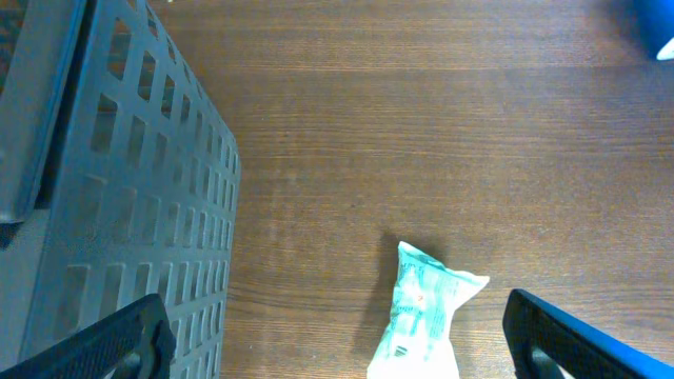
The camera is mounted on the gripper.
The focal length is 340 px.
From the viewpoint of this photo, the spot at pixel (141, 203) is 17.6 centimetres away.
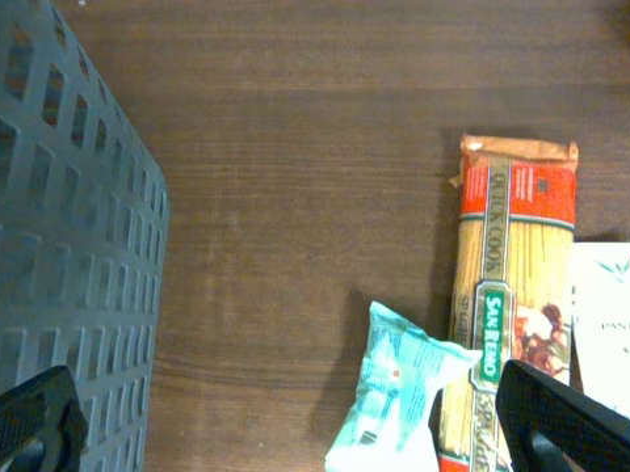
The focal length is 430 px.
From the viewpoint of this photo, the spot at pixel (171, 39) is 42.1 centimetres away.
